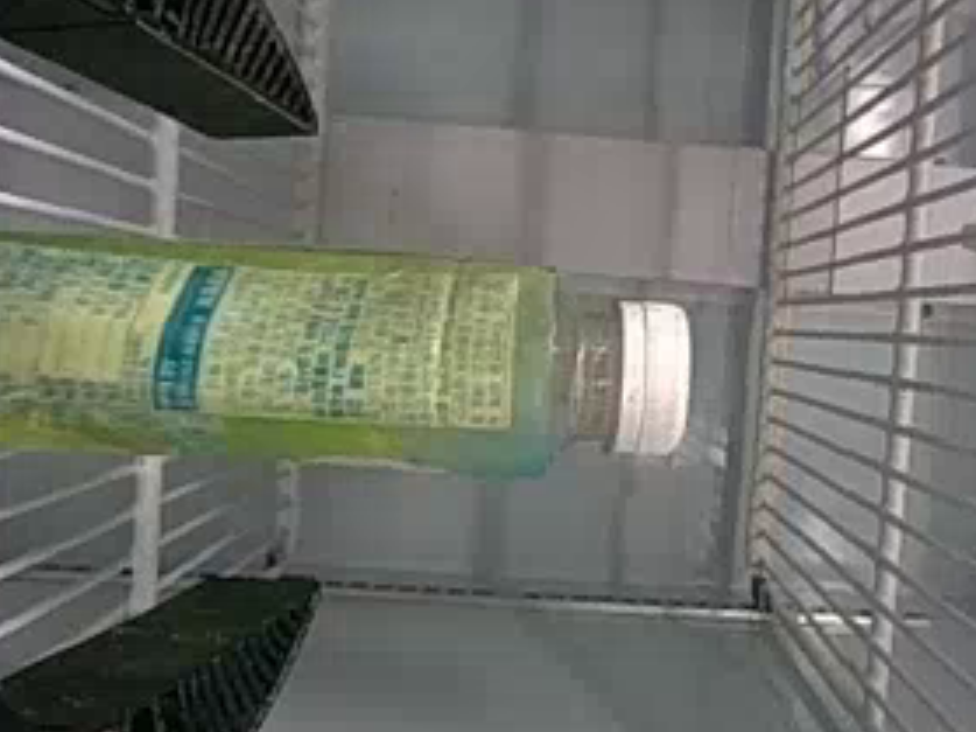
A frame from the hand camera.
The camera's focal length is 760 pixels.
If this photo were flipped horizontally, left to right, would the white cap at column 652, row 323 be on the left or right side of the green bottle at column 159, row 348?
left
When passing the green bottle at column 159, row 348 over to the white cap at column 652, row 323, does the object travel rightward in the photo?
yes
